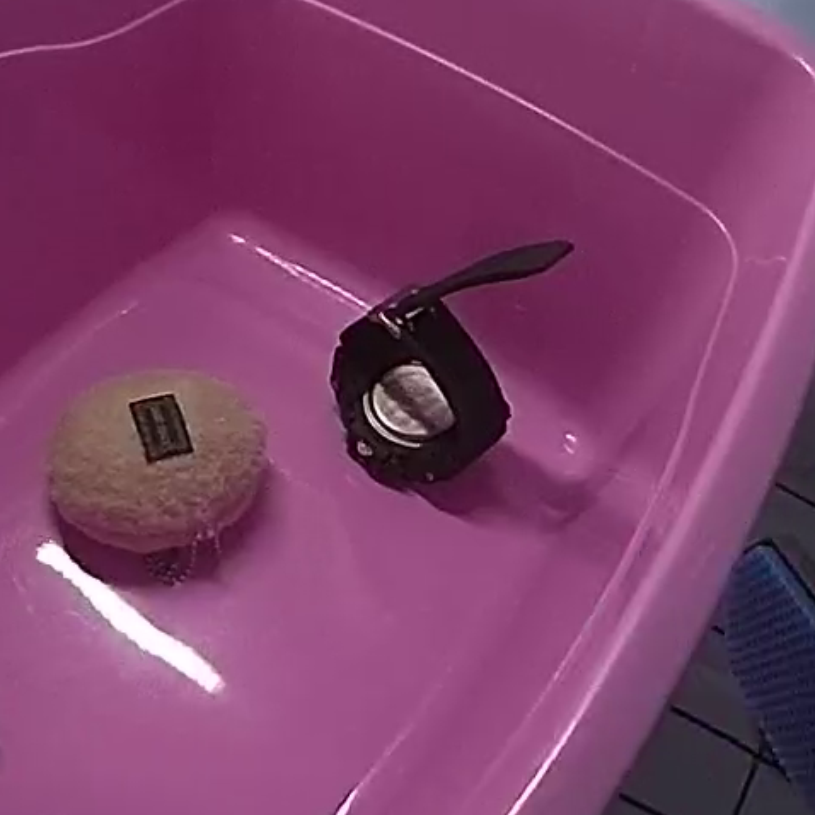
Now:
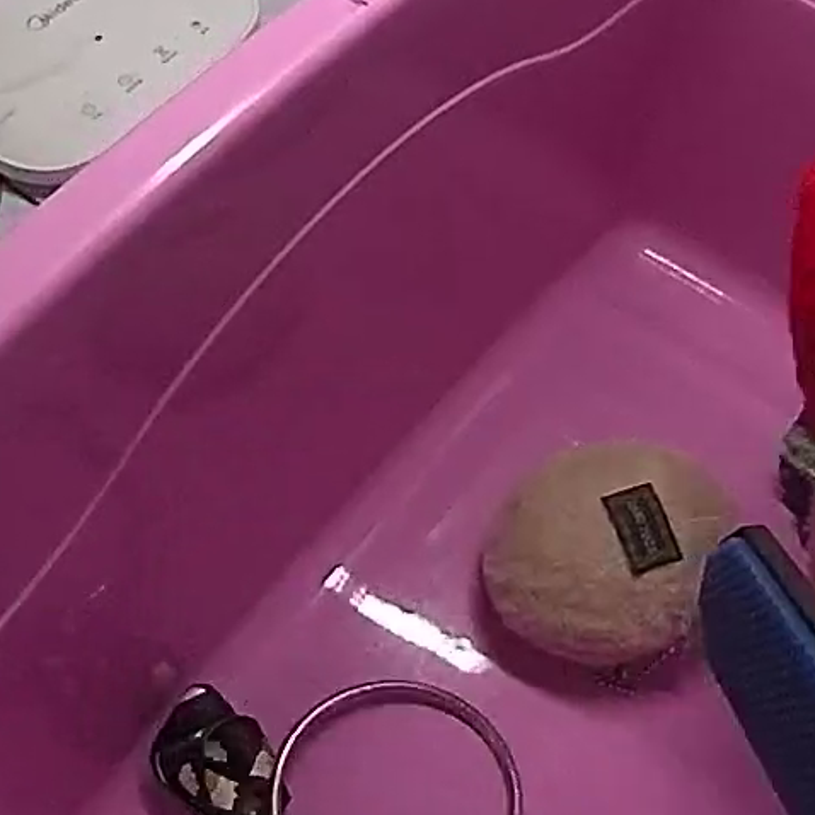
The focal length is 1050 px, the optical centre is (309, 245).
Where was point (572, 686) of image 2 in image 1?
[128, 574]
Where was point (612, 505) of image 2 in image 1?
[137, 409]
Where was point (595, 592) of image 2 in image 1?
[115, 476]
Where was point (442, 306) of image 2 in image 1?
[6, 250]
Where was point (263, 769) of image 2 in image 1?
out of view
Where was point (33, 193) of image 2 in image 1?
out of view
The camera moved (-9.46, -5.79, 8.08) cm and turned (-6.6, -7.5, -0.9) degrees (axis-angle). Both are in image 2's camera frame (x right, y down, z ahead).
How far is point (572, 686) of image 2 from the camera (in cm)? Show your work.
In image 1: (128, 574)
Lens distortion: too large to triangulate
Estimated depth ≈ 28.3 cm
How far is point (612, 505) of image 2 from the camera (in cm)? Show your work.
In image 1: (137, 409)
Lens distortion: too large to triangulate
Estimated depth ≈ 27.2 cm
